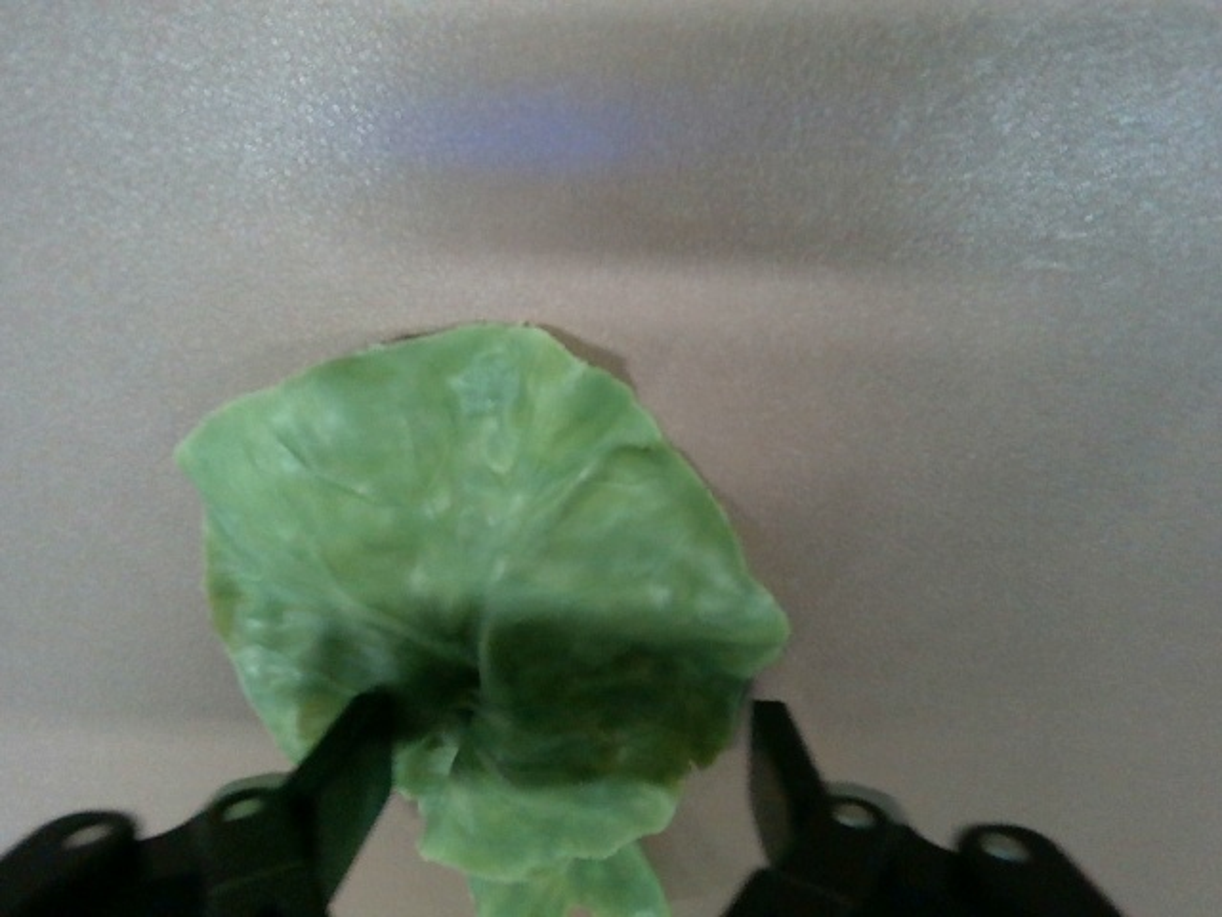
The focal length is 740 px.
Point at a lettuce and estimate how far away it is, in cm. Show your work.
Position in the image: (478, 535)
Edges: (317, 367), (647, 835)
Size in pixels = √((647 − 317)² + (835 − 367)²) = 573 px
Actual size ≈ 10.8 cm
Depth = focal length × actual size ÷ size in pixels = 740 × 10.8 ÷ 573 = 13.9 cm
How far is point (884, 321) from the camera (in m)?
0.12
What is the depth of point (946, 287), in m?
0.12
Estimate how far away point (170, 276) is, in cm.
11.9
